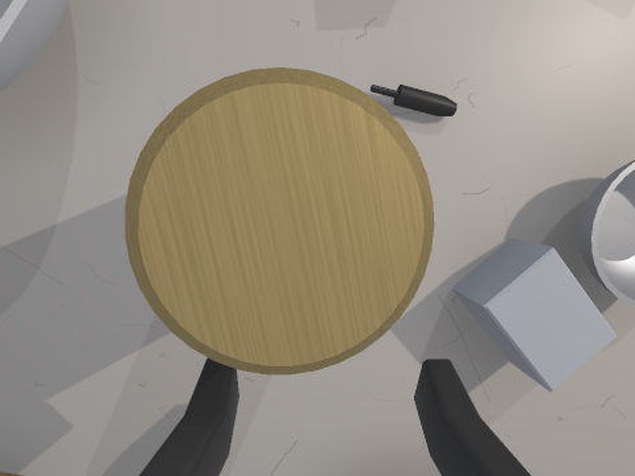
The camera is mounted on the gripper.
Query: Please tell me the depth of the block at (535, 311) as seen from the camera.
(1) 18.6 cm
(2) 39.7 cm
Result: 1
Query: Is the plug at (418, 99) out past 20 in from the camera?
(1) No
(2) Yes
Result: 1
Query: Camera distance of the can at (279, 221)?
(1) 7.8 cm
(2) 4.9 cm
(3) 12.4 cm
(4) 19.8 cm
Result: 1
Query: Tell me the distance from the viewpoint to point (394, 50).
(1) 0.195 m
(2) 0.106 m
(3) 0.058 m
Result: 1
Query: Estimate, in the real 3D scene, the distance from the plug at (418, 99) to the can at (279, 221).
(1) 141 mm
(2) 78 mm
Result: 1
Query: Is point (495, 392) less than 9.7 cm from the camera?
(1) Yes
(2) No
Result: 2
